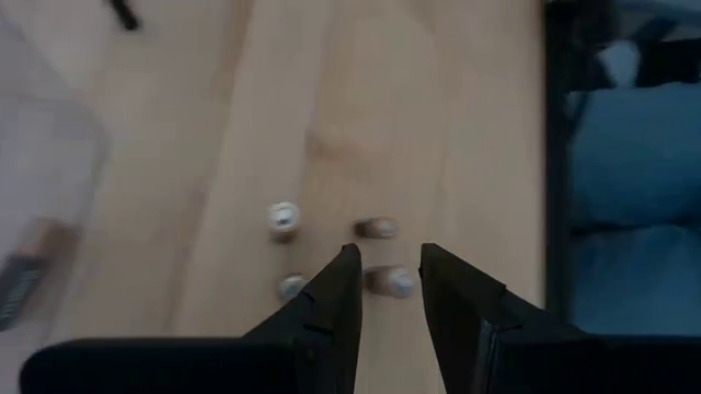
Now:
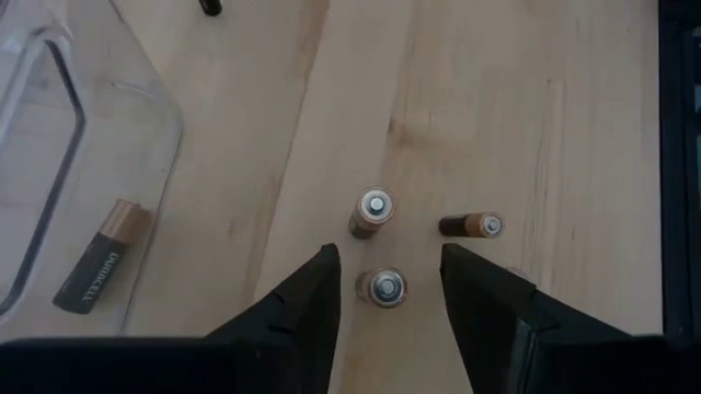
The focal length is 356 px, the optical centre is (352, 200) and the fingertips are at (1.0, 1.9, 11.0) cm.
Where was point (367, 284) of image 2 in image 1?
[276, 287]
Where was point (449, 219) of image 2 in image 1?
[360, 223]
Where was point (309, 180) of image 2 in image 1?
[232, 191]
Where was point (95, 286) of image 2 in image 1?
[13, 303]
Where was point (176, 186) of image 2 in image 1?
[98, 202]
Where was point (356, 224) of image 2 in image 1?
[272, 232]
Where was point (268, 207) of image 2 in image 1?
[193, 219]
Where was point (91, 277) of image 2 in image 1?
[6, 296]
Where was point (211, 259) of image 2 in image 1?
[137, 271]
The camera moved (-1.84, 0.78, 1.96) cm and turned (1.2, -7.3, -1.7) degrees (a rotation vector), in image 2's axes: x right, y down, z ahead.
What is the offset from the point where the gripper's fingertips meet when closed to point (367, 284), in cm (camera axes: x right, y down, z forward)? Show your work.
Match in image 1: (276, 287)
Lens distortion: small
Without the rotation = (276, 287) rotated by (-1.2, 7.3, 1.7) degrees = (320, 292)
Disparity in x = 320 - 367 = -47 px
Pixels from centre = 320 - 352 = -32 px
Depth = (focal length * move right - pixels from centre * move ahead) / disparity = (356 * (-1.84) - (-32) * 1.96) / (-47) = (-655.04 - (-62.72)) / (-47) = -592.32 / (-47) = 12.6 cm
Right of the camera = (x - centre x) * depth / focal length = (367 - 352) * 12.6 / 356 = 0.5 cm
Down from the camera = (y - centre y) * depth / focal length = (284 - 200) * 12.6 / 356 = 3.0 cm
From the fingertips = (right, down, depth) - fingertips = (0.5, 3.0, 12.6) - (1.0, 1.9, 11.0) = (-0.5, 1.1, 1.6) cm
If I closed now, would that point be between the fingertips? maybe
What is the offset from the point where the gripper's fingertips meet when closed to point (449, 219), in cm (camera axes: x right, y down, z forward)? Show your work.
Match in image 1: (360, 223)
Lens distortion: small
Without the rotation = (360, 223) rotated by (-1.2, 7.3, 1.7) degrees = (405, 232)
Disparity in x = 405 - 449 = -44 px
Pixels from centre = 405 - 352 = 53 px
Depth = (focal length * move right - pixels from centre * move ahead) / disparity = (356 * (-1.84) - 53 * 1.96) / (-44) = (-655.04 - 103.88) / (-44) = -758.92 / (-44) = 17.2 cm
Right of the camera = (x - centre x) * depth / focal length = (449 - 352) * 17.2 / 356 = 4.7 cm
Down from the camera = (y - centre y) * depth / focal length = (219 - 200) * 17.2 / 356 = 0.9 cm
From the fingertips = (right, down, depth) - fingertips = (4.7, 0.9, 17.2) - (1.0, 1.9, 11.0) = (3.7, -1.0, 6.2) cm
If I closed now, would that point be between the fingertips? no
